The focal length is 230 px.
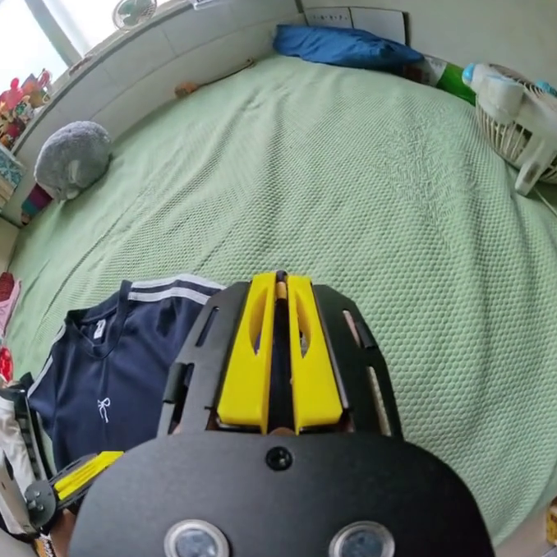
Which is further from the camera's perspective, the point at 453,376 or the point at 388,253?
the point at 388,253

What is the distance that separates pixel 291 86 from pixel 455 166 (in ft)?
1.687

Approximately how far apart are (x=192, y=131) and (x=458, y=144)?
26.01 inches

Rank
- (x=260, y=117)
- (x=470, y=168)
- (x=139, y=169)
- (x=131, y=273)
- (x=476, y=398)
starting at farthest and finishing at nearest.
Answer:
1. (x=139, y=169)
2. (x=260, y=117)
3. (x=131, y=273)
4. (x=470, y=168)
5. (x=476, y=398)

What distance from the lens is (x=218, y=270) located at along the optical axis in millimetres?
295

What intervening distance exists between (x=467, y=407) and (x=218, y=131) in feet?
2.289

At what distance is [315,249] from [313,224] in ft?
0.129

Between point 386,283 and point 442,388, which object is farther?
point 386,283

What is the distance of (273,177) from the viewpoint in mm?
351

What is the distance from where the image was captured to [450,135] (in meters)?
0.277

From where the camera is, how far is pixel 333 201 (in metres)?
0.303

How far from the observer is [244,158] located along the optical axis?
0.403 metres

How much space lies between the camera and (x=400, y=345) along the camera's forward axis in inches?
7.87

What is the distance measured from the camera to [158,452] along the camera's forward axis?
1.71 inches

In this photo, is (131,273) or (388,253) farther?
(131,273)

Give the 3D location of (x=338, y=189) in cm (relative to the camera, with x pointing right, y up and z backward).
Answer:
(8.5, 12.9, -30.9)

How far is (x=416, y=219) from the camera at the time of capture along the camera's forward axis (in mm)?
243

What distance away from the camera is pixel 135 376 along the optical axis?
0.887 feet

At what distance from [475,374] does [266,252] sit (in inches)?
10.75

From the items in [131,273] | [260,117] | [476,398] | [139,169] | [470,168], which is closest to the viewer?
[476,398]

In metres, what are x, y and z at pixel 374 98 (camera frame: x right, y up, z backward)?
(0.205, 0.397, -0.386)

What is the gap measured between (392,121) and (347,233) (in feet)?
0.885

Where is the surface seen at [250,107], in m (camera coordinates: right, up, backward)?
(-0.081, 0.464, -0.522)
